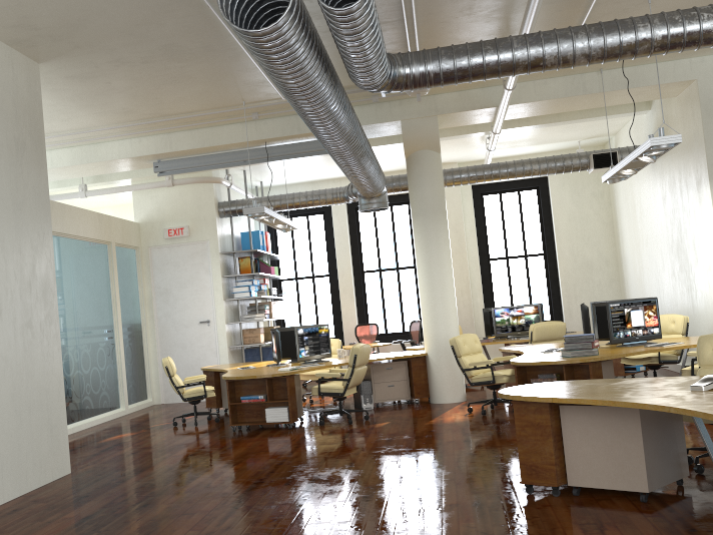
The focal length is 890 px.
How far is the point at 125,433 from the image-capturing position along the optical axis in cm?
1230

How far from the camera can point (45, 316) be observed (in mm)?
8845

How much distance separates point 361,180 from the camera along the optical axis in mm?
13142

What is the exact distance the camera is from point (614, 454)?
643 centimetres

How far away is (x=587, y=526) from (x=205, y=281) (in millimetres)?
11761

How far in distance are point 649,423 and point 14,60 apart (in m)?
6.71

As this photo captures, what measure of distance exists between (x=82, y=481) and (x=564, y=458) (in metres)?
4.62

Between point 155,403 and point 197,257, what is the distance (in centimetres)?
290

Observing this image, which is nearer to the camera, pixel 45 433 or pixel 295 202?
pixel 45 433

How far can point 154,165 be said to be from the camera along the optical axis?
1395cm

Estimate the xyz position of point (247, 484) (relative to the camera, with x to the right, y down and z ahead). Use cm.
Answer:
(-96, 193, 783)

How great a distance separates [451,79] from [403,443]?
12.8 ft

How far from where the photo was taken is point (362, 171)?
1240 cm

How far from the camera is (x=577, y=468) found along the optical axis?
260 inches

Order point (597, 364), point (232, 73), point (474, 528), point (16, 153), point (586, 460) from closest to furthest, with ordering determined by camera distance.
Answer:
1. point (474, 528)
2. point (586, 460)
3. point (16, 153)
4. point (597, 364)
5. point (232, 73)

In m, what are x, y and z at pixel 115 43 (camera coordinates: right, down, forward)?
(-2.49, -2.33, 8.99)

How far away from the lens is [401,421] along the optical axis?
11517mm

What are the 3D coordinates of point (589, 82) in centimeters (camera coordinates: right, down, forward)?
(316, -255, 1292)

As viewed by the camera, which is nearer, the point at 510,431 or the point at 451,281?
the point at 510,431

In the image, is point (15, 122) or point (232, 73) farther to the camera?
point (232, 73)

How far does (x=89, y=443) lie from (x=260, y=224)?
9.17 meters

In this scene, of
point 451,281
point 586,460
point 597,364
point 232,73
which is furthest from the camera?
point 451,281

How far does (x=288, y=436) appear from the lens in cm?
1081
